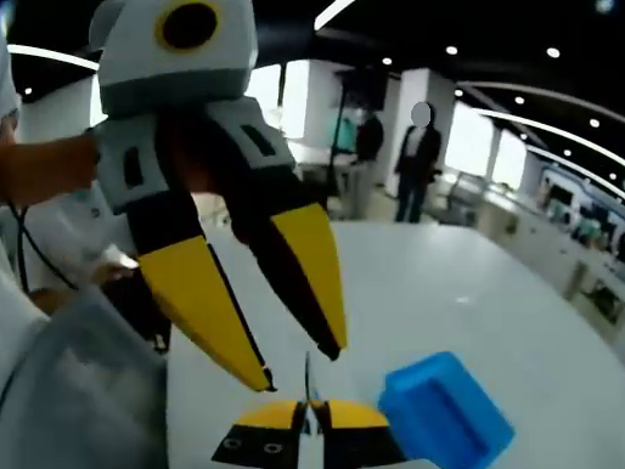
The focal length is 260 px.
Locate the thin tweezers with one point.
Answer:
(308,378)

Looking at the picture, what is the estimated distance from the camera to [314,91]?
11.327ft

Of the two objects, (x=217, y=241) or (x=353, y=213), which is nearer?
(x=217, y=241)

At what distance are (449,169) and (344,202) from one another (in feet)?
8.989

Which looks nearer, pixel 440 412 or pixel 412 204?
pixel 440 412

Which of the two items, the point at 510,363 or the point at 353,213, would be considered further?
the point at 353,213

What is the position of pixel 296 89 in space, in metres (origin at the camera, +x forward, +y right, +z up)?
(3.377, -0.231, 2.154)

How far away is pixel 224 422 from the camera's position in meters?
0.231

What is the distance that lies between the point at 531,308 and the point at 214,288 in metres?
0.820

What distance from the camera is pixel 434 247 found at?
787 millimetres

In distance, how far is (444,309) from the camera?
0.486 m

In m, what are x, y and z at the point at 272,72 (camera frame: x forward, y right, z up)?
(3.173, -0.548, 2.365)

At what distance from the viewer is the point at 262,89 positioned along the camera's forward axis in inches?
126.99

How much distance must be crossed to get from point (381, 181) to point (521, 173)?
3.029m

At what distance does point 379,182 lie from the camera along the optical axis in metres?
4.064

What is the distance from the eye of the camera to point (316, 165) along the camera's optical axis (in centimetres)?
219.6

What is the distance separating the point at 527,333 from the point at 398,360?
38.7cm

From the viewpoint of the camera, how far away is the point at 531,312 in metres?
0.503
